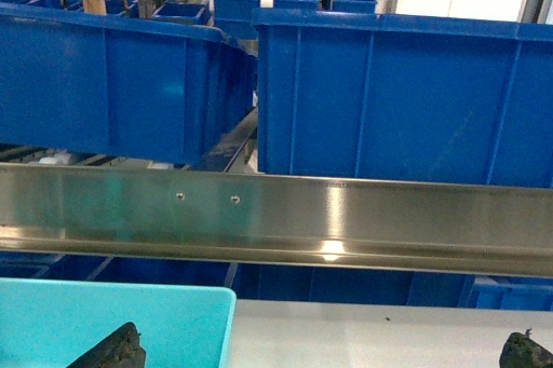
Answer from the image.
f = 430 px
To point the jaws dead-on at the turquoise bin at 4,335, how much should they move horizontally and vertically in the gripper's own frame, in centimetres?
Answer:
28.2 cm left; 21.8 cm down
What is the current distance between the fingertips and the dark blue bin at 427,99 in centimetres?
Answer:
36.9 cm
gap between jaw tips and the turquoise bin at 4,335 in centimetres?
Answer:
42.6 cm
